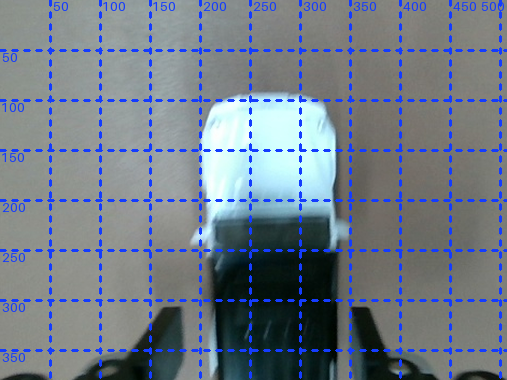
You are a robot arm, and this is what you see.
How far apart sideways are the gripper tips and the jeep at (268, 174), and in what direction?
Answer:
Right 0.2 centimetres.
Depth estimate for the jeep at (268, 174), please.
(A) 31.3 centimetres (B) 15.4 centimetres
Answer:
(B)
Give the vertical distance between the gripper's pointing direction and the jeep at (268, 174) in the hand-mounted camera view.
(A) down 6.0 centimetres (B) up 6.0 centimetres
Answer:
(B)
